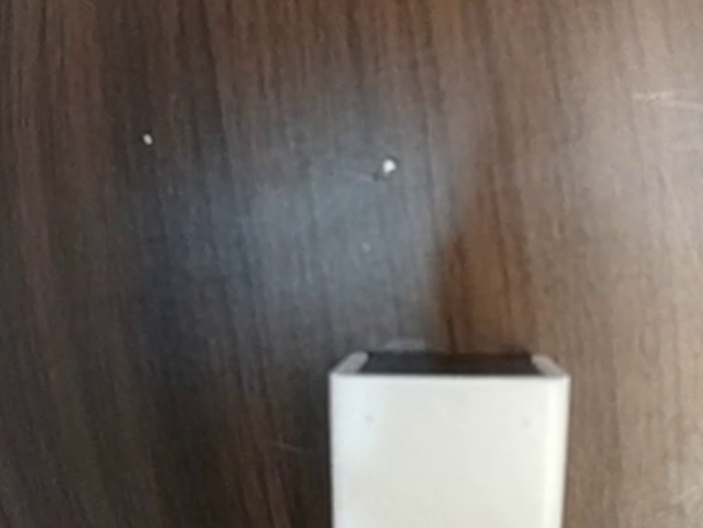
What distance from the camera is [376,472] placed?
72 mm

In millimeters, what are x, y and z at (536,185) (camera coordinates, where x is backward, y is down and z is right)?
(-95, -12, 29)

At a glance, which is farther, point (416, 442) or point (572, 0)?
point (572, 0)

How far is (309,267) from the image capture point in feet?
0.329

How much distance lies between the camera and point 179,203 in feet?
0.341

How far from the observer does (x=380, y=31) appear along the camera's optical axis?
0.099 metres

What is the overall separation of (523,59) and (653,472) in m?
0.071

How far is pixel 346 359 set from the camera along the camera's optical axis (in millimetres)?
91

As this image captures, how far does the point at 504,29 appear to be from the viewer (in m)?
0.096

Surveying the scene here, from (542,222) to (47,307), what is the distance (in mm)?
87

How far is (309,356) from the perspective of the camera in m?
0.100

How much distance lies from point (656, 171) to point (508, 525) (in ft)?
0.196

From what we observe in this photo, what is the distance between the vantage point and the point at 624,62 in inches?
3.66

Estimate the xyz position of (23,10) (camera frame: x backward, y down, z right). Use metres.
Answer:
(-0.111, -0.051, -0.067)

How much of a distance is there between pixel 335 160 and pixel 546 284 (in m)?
0.038

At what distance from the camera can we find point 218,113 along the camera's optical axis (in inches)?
4.06

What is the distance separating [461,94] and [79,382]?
0.082m

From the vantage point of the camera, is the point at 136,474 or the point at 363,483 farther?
the point at 136,474

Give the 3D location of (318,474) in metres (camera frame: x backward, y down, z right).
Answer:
(-0.099, 0.034, -0.006)
